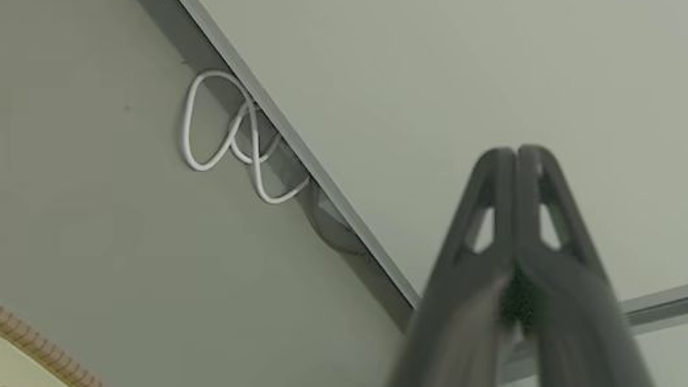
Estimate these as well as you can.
Operator: Could you estimate how far point (313,209) is from the camera? Use a full sentence.
Robot: The depth at point (313,209) is 97.6 cm.
Operator: depth of point (45,34)
Use a full sentence.
Robot: Point (45,34) lies at roughly 72.3 cm from the camera.
Operator: If I'm looking through this camera, how far away is point (638,188)? Use a full sentence.
Robot: Point (638,188) is at a depth of 76.1 cm.
Operator: How far off is point (54,226) from whoever took this picture? Use a full sentence.
Robot: The z-distance from the camera to point (54,226) is 67.5 cm.
Operator: Compute the depth of point (651,151) in camera coordinates. Use a full sentence.
Robot: The depth of point (651,151) is 72.4 cm.
Operator: How far does the camera sit from point (293,112)? Use a full sentence.
Robot: Point (293,112) sits 84.8 cm from the camera.
Operator: Please report the distance between the lens and point (63,185). Use a full sentence.
Robot: The z-distance from the camera to point (63,185) is 69.3 cm.
